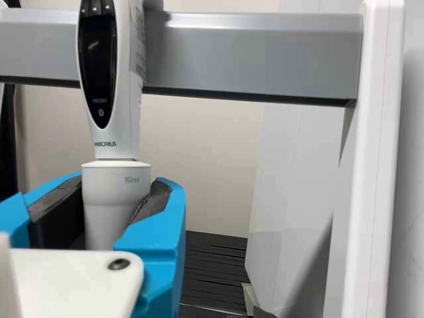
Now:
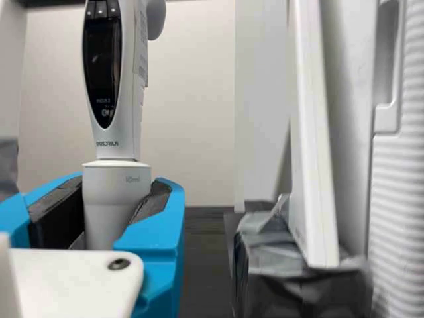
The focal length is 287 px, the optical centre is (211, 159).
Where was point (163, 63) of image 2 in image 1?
hidden
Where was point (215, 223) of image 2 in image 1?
[224, 266]
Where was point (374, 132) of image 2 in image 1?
out of view
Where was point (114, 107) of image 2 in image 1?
moved
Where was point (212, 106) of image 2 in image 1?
[238, 118]
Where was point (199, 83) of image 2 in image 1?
hidden
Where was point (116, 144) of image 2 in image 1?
moved
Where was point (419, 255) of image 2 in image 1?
out of view
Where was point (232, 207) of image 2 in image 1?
[245, 240]
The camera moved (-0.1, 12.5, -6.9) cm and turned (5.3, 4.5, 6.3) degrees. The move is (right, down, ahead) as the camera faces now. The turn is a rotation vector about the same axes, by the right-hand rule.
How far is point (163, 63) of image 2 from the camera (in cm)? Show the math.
Match in image 1: hidden, so can't triangulate
Depth ≈ 95.1 cm
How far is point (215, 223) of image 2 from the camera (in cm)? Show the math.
Match in image 1: (224, 266)
Lens distortion: small
Corrected for the turn = (224, 266) rotated by (-5.3, -4.5, -6.3) degrees = (215, 296)
Parallax in y = 296 - 223 = 73 px
Pixels from centre = 296 - 159 = 137 px
Depth = (focal length · move down - pixels from centre · move ahead) / parallax = (287 · 12.5 - 137 · (-6.9)) / 73 = (3587.5 - (-945.3)) / 73 = 4532.8 / 73 = 62.1 cm
